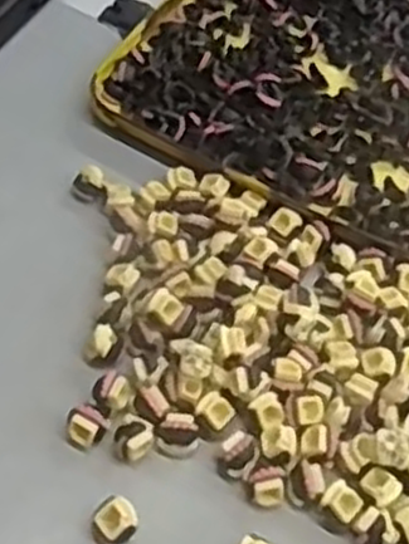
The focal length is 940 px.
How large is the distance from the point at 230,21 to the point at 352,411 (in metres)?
0.26

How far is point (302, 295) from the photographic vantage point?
1.397 ft

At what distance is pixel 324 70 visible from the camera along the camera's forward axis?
0.53m

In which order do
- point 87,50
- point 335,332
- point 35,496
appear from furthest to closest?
point 87,50, point 335,332, point 35,496

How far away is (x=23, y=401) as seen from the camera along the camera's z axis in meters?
0.40

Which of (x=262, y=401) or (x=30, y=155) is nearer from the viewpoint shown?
(x=262, y=401)

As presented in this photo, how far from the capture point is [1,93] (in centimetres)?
50.2

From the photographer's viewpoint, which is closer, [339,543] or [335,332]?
[339,543]

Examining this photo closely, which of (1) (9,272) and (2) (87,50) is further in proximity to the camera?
(2) (87,50)

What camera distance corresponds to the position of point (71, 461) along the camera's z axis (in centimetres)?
38.5

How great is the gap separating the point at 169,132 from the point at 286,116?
0.214 ft

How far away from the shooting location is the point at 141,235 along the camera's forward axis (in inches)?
17.30

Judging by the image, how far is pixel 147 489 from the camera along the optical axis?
1.248ft

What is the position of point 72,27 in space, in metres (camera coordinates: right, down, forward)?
(-0.079, -0.145, 0.544)

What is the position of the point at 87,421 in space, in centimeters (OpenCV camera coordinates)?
(-4.7, 5.9, 38.6)

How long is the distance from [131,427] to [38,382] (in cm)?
4.9

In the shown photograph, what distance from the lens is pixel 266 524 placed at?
1.239ft

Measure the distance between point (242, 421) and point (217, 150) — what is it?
0.467 ft

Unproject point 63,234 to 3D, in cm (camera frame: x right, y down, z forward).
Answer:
(-6.7, -1.8, 44.9)

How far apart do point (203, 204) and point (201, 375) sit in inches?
3.86

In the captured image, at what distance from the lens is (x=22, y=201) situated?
0.46 m

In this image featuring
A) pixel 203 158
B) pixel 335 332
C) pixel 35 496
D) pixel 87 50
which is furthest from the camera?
pixel 87 50

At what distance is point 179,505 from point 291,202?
0.16 meters
